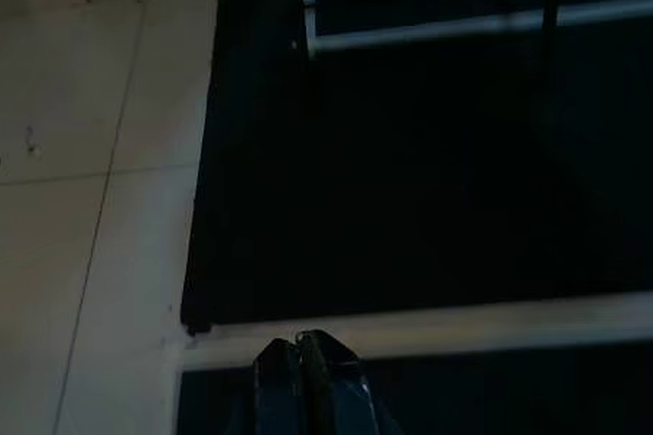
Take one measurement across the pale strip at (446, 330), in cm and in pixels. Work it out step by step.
Physical size ≈ 6.2 cm
Opposite edges: (445, 309), (448, 352)
Size in the image = sqrt((448 - 445)^2 + (352 - 309)^2) = 43 px
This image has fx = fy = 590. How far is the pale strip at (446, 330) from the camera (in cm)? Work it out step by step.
Distance = focal length * physical size / size in the image = 590 * 6.2 / 43 = 85.1 cm
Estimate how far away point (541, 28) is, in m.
1.04
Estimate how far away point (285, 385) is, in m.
0.09
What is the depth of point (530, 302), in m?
0.81
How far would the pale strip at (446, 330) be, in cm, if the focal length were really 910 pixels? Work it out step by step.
Distance = focal length * physical size / size in the image = 910 * 6.2 / 43 = 131.2 cm
